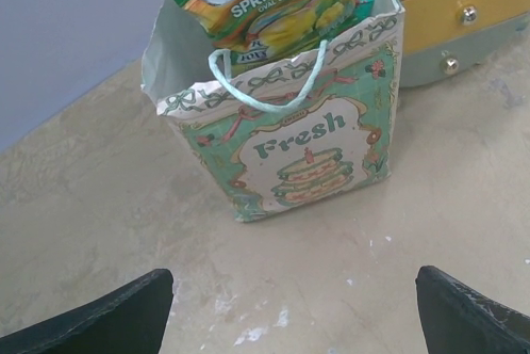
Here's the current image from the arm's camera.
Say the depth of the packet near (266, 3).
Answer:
30.9 cm
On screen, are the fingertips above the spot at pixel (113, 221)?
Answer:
no
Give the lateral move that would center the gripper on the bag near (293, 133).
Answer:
left: 1.1 cm
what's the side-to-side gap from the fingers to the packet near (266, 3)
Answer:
left: 2.7 cm
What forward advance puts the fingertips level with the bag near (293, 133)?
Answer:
21.3 cm
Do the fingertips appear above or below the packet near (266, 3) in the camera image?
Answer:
below
